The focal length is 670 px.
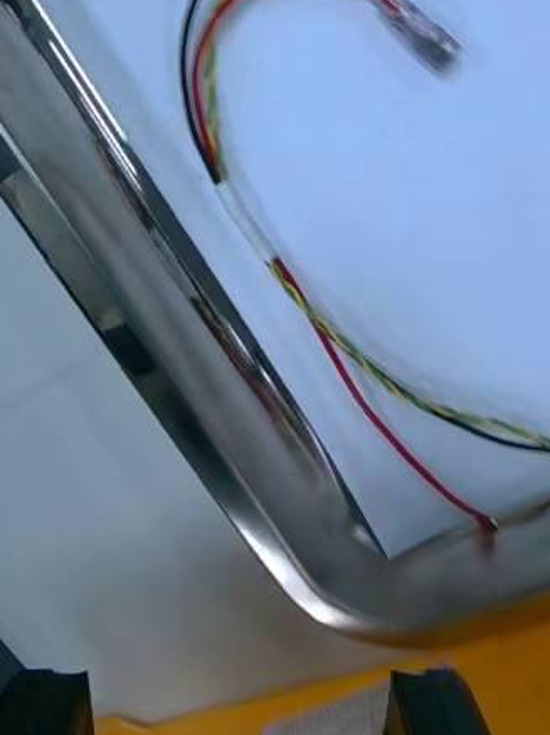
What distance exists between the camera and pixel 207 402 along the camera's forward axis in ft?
0.577

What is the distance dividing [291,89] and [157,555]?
0.162 metres

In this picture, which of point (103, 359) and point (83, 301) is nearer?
point (83, 301)

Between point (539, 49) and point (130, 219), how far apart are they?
10.5 centimetres

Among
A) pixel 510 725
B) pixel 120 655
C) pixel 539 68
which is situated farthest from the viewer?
pixel 120 655

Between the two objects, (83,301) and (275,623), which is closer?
(83,301)

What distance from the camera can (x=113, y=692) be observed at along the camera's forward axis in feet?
0.897

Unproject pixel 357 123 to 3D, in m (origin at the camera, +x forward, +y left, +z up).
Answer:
(0.165, -0.020, 0.060)

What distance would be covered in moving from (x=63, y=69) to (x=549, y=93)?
0.392 ft

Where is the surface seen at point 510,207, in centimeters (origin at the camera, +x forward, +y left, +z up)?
(16.7, -5.8, 4.0)

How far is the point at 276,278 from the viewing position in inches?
7.27

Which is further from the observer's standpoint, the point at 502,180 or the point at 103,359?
the point at 103,359

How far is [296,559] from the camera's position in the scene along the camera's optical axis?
0.187 m

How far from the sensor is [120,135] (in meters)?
0.175

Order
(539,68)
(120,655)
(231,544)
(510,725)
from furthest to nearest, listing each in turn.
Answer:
1. (120,655)
2. (231,544)
3. (510,725)
4. (539,68)

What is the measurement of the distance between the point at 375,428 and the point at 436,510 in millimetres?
33

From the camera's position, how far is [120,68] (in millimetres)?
169

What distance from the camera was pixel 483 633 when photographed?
0.605ft

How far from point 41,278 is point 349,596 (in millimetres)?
133

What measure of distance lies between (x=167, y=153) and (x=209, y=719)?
0.214m

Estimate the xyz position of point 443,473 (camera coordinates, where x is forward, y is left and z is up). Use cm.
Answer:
(19.9, -5.0, -3.1)

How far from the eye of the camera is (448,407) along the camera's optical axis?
0.626ft

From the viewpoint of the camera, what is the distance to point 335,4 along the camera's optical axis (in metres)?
0.155
